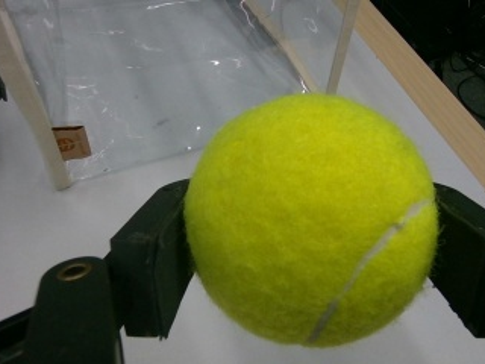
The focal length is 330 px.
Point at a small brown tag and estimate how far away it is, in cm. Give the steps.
Location: (70, 135)
Edge pixels: (58, 146), (87, 137)
Apparent size = sqrt((87 - 58)^2 + (146 - 137)^2) = 30 px
Real size: about 1.8 cm
Depth = focal length * real size / apparent size = 330 * 1.8 / 30 = 19.8 cm
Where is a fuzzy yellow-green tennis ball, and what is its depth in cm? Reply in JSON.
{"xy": [311, 216], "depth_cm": 6.6}
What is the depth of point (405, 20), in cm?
149.0
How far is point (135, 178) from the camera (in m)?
0.26
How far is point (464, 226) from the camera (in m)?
0.08
